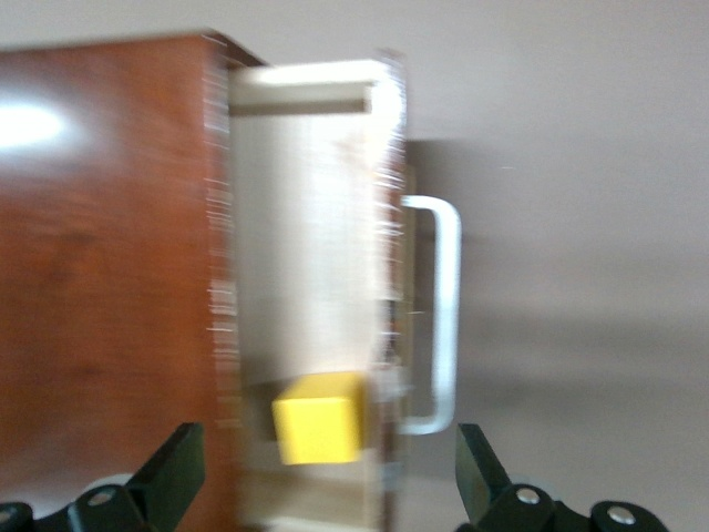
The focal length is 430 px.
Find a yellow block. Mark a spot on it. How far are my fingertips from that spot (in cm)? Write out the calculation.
Where the fingertips would meet: pixel (331, 433), depth ≈ 16.4 cm
Yellow block: pixel (318, 415), depth ≈ 29.7 cm
Ahead = object depth - fingertip depth = 29.7 - 16.4 = 13.3 cm
Right of the fingertips ≈ -1.7 cm
Down from the fingertips ≈ 3.8 cm
Distance = √(ahead² + right² + down²) = √(13.3² + (-1.7)² + 3.8²) = 13.9 cm
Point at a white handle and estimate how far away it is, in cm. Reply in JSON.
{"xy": [447, 276], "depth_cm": 42.8}
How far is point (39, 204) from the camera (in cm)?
27.5
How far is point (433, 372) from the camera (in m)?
0.448
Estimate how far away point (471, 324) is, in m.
0.431
